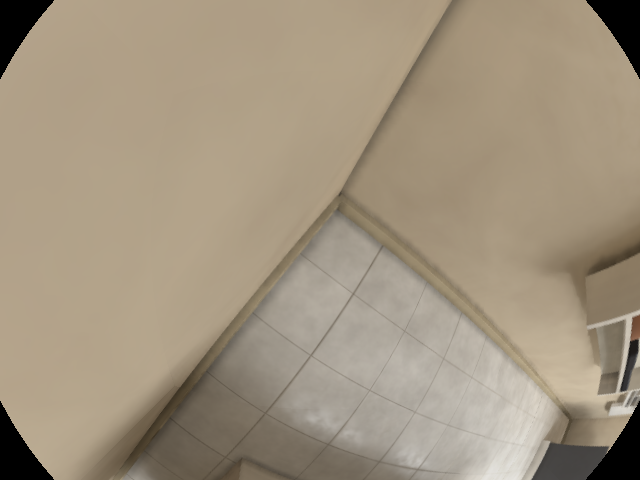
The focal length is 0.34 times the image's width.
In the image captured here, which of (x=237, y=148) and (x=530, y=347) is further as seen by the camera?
(x=530, y=347)

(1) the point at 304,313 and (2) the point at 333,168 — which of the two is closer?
(2) the point at 333,168

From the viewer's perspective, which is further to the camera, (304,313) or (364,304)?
(364,304)

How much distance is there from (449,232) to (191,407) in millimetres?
1176

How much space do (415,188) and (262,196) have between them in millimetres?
582

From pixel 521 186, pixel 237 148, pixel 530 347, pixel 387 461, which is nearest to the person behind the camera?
pixel 237 148

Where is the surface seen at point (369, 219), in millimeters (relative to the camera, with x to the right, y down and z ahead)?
(211, -87, 900)

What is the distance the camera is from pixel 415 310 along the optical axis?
2.909 feet

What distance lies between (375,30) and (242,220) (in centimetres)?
25.8

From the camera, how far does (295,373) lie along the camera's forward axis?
27.14 inches

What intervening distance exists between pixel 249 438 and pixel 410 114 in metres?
1.210

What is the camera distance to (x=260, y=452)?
525 millimetres

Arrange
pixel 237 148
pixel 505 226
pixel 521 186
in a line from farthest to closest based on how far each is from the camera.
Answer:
pixel 505 226, pixel 521 186, pixel 237 148

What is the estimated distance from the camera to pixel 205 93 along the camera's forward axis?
7.8cm

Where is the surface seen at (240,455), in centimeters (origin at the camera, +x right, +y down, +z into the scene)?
(-31.2, 84.5, 49.9)

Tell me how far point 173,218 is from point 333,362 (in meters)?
0.795

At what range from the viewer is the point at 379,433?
0.643 metres

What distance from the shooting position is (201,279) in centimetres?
22.7

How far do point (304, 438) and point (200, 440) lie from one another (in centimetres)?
41.9

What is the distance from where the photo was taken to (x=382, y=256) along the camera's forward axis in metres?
0.944

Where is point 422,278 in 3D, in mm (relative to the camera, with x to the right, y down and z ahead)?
(497, 187, 954)

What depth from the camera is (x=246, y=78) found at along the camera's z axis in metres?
0.092

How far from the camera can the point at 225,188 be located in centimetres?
15.9
